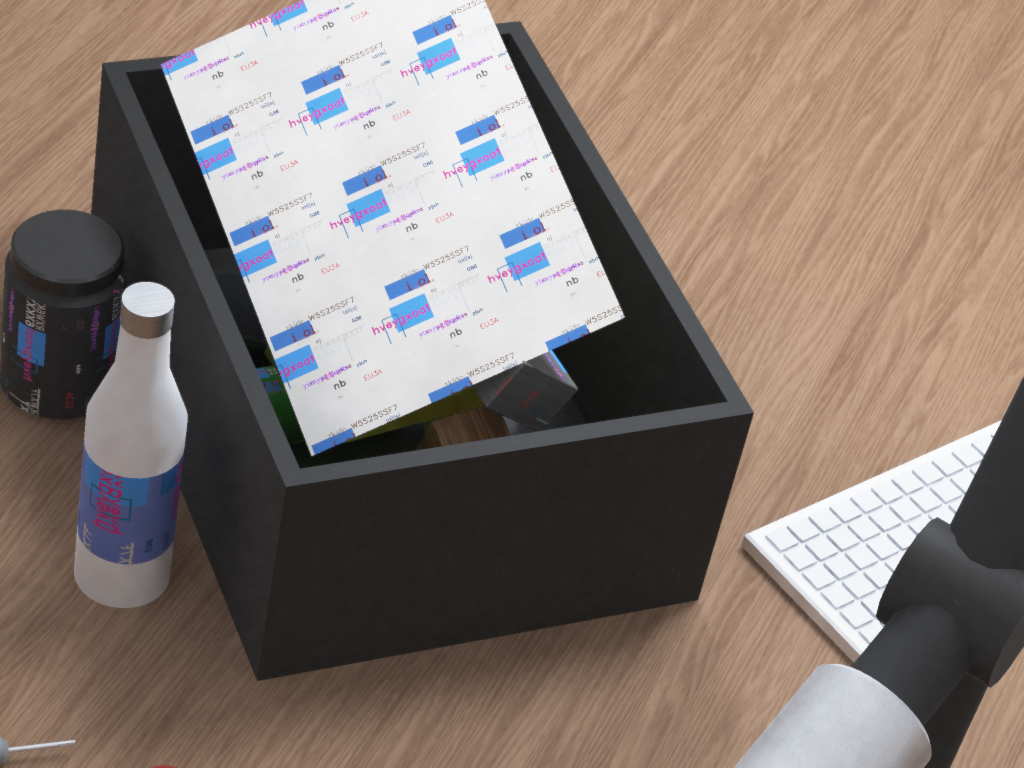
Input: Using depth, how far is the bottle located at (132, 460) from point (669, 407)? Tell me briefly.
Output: Straight-line distance, the bottle located at (132, 460) to point (669, 407): 0.4 metres.
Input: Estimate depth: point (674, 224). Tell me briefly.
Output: The scene depth at point (674, 224) is 2.1 metres.
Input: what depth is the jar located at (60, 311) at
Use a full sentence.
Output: The estimated depth of the jar located at (60, 311) from the camera is 1.8 metres.
